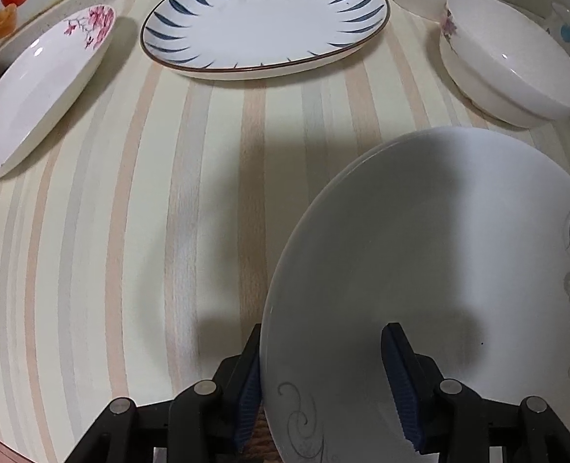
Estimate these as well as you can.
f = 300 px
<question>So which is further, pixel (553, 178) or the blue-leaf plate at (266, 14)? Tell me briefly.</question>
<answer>Farther: the blue-leaf plate at (266, 14)</answer>
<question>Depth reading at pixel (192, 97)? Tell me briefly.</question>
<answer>About 0.205 m.</answer>
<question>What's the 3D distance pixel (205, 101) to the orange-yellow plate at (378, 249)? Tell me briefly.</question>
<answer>I can't answer that: there isn't an orange-yellow plate in the photo.</answer>
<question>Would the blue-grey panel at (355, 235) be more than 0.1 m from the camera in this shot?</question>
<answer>This photo doesn't show any blue-grey panel.</answer>
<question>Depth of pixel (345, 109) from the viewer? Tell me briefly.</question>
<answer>It's about 0.203 m away.</answer>
